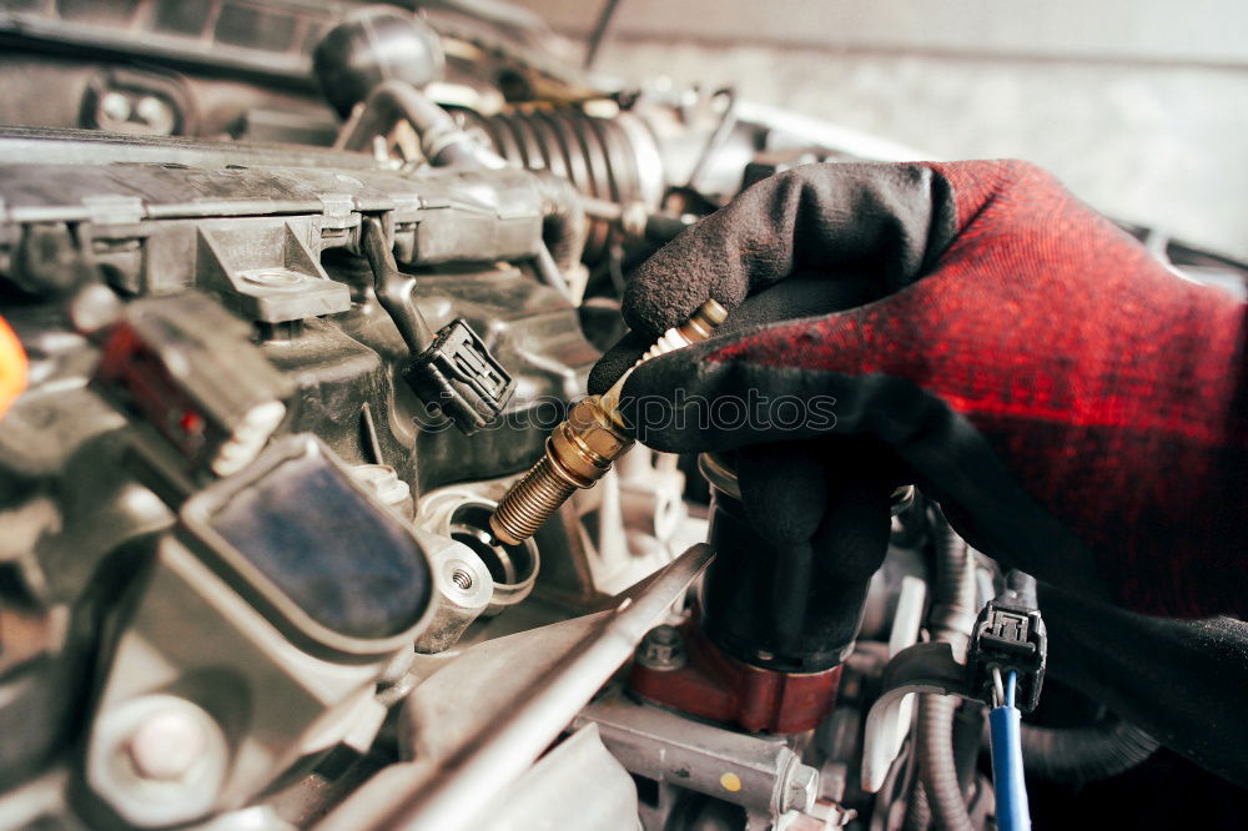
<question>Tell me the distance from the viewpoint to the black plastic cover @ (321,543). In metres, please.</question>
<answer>Roughly 0.186 m</answer>
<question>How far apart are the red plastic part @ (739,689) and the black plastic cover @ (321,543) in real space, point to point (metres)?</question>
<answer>Roughly 0.139 m</answer>
